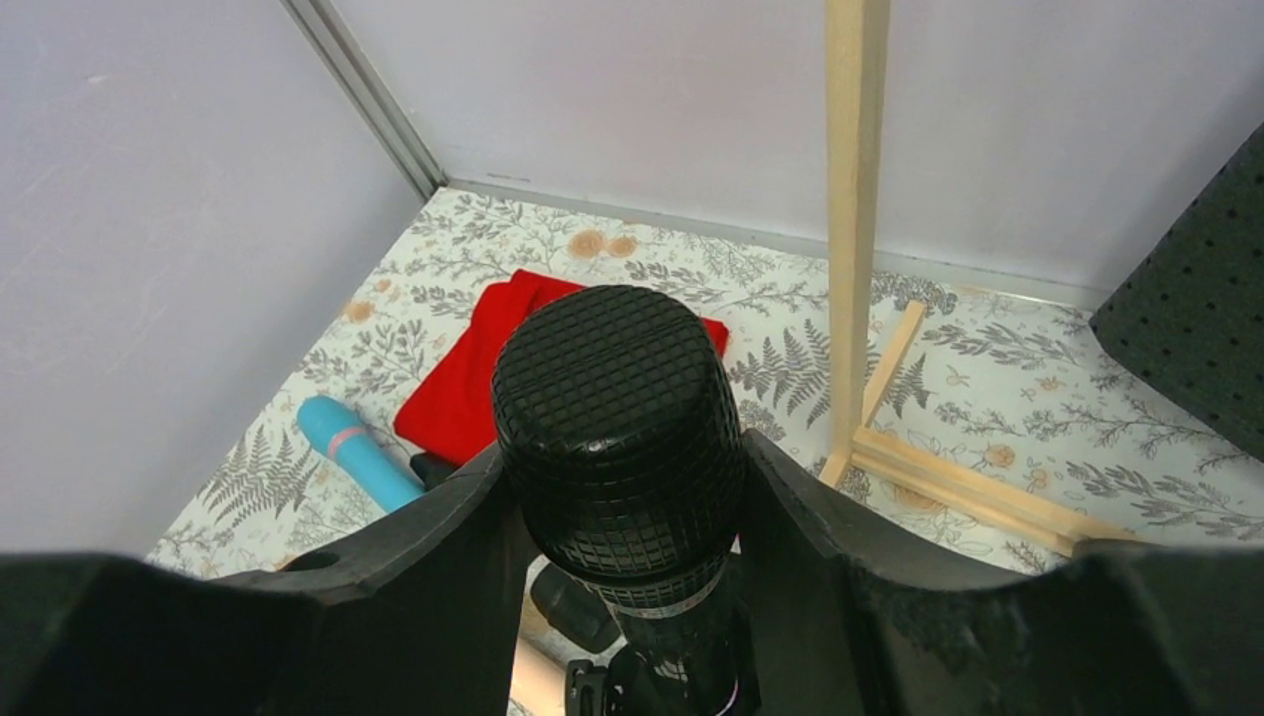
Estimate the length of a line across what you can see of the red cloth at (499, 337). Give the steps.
True size ≈ 19.3 cm
Opposite edges: (431, 452), (537, 274)
Size in the image = √((537 − 431)² + (452 − 274)²) = 207 px
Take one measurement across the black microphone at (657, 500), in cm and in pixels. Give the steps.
True size ≈ 4.1 cm
Opposite edges: (526, 526), (743, 484)
Size in the image = √((743 − 526)² + (526 − 484)²) = 221 px
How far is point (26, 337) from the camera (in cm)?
50.5
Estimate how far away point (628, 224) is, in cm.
65.8
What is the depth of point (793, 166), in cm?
53.0
